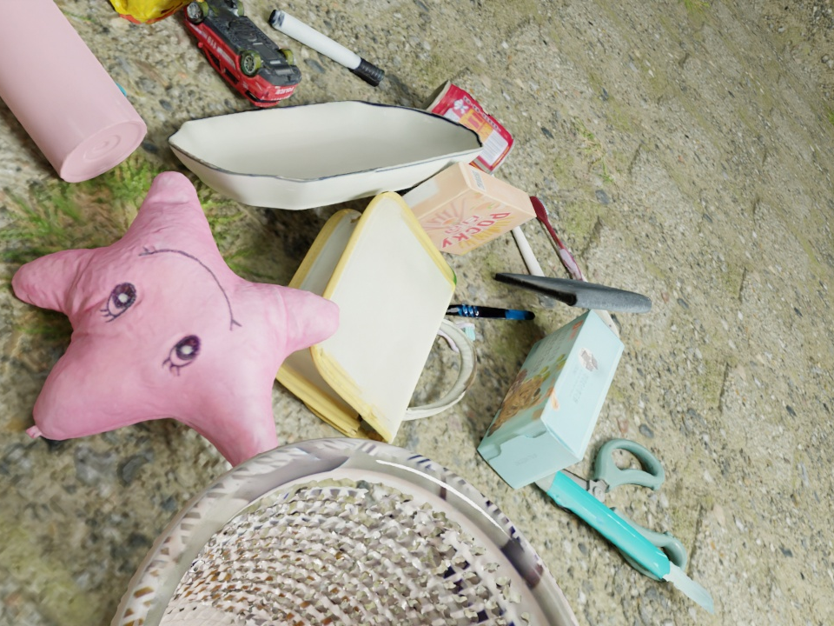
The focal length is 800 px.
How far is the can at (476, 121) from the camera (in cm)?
81.7
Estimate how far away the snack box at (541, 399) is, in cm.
69.4
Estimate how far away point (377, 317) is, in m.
0.570
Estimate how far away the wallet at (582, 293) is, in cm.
76.0
